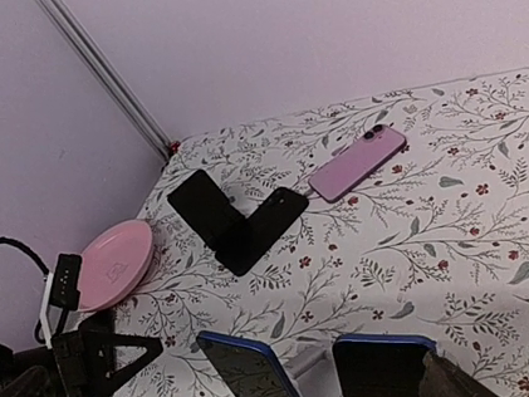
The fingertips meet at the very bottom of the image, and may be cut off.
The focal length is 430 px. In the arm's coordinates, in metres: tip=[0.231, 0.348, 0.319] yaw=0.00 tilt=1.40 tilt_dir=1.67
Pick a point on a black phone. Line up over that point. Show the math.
Black phone: at (380, 367)
Where the gripper would land: below the picture
Error right in the picture ≈ 0.001 m
Error up in the picture ≈ 0.080 m
Picture right, in the arm's axes = (cos(yaw), sin(yaw)) = (cos(0.00), sin(0.00)) = (1.000, 0.000)
Picture up, in the arm's axes = (-sin(yaw), cos(yaw)) = (0.000, 1.000)
Move = error right · picture right + error up · picture up = 0.001 · (1.000, 0.000) + 0.080 · (0.000, 1.000) = (0.001, 0.080) m
Target = tip + move = (0.231, 0.348) + (0.001, 0.080) = (0.232, 0.428) m
Distance to move = √(0.001² + 0.080²) = 0.080 m
Lined up already (within 0.02 m)? 0.080 ≥ 0.02, so no
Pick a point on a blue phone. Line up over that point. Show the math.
Blue phone: at (249, 367)
Where the gripper would land: below the picture
Error right in the picture ≈ -0.096 m
Error up in the picture ≈ 0.113 m
Picture right, in the arm's axes = (cos(yaw), sin(yaw)) = (cos(0.00), sin(0.00)) = (1.000, 0.000)
Picture up, in the arm's axes = (-sin(yaw), cos(yaw)) = (0.000, 1.000)
Move = error right · picture right + error up · picture up = -0.096 · (1.000, 0.000) + 0.113 · (0.000, 1.000) = (-0.096, 0.113) m
Target = tip + move = (0.231, 0.348) + (-0.096, 0.113) = (0.135, 0.461) m
Distance to move = √((-0.096)² + 0.113²) = 0.148 m
Lined up already (within 0.02 m)? 0.148 ≥ 0.02, so no
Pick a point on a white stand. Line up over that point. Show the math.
White stand: at (310, 371)
Where the gripper would land: below the picture
Error right in the picture ≈ -0.091 m
Error up in the picture ≈ 0.158 m
Picture right, in the arm's axes = (cos(yaw), sin(yaw)) = (cos(0.00), sin(0.00)) = (1.000, 0.000)
Picture up, in the arm's axes = (-sin(yaw), cos(yaw)) = (0.000, 1.000)
Move = error right · picture right + error up · picture up = -0.091 · (1.000, 0.000) + 0.158 · (0.000, 1.000) = (-0.091, 0.158) m
Target = tip + move = (0.231, 0.348) + (-0.091, 0.158) = (0.140, 0.506) m
Distance to move = √((-0.091)² + 0.158²) = 0.182 m
Lined up already (within 0.02 m)? 0.182 ≥ 0.02, so no
